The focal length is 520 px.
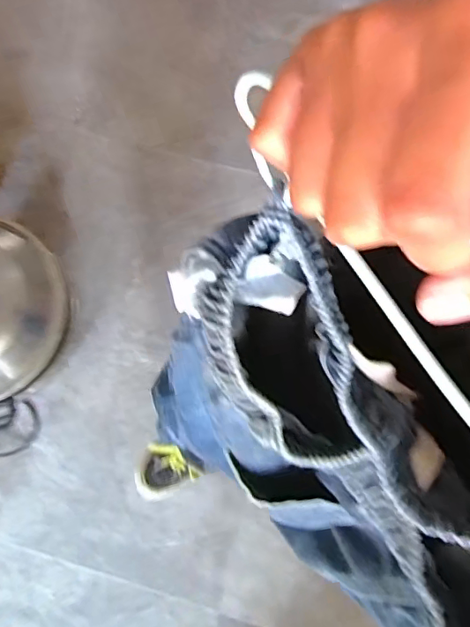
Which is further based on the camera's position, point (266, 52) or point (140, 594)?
point (266, 52)

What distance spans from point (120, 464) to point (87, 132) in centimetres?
88.1

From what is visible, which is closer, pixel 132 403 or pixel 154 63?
pixel 132 403

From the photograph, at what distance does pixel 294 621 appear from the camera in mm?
1127

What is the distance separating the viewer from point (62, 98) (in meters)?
1.42

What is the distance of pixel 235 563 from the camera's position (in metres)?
1.16

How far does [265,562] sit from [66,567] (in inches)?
16.90

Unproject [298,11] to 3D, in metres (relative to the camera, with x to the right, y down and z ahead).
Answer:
(0.189, -0.905, 1.517)

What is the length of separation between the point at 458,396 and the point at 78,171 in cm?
134.2

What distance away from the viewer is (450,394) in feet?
0.62

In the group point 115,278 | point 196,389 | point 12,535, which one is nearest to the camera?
point 196,389

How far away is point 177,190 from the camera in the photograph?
4.504 feet

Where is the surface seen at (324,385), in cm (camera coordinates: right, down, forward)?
(11.3, 9.1, 67.6)

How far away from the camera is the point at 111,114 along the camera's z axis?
4.646 feet

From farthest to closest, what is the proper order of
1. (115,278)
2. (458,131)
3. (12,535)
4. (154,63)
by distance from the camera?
(154,63), (115,278), (12,535), (458,131)

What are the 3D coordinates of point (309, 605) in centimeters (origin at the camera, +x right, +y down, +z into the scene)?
(15.6, 61.3, 113.5)

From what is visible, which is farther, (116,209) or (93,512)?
(116,209)

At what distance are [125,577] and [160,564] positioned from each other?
0.256ft

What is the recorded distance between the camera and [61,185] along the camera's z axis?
135.0cm

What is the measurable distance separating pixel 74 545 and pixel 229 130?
108.4 cm

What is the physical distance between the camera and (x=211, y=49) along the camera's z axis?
148.8 cm

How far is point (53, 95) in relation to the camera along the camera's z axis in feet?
4.64

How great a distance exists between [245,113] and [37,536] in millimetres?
1158
